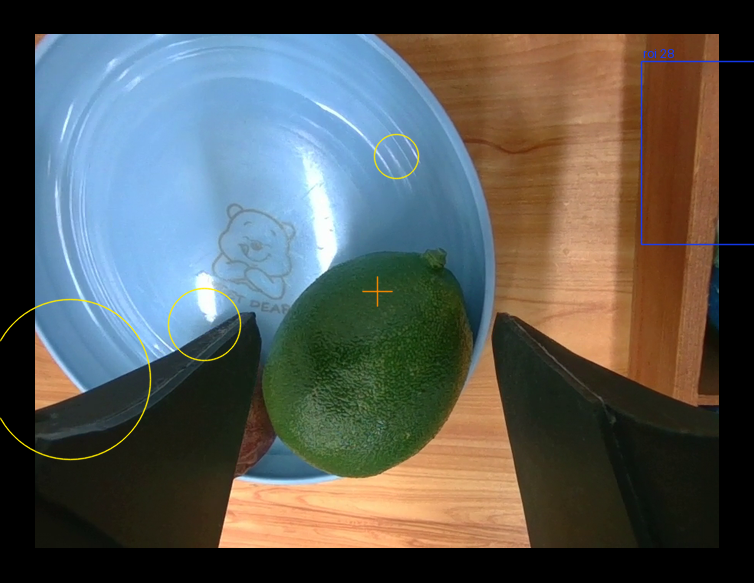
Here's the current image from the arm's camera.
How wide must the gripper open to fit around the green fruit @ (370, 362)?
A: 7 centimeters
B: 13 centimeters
A
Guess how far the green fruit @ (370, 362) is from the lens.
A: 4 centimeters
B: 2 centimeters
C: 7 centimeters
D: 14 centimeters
D
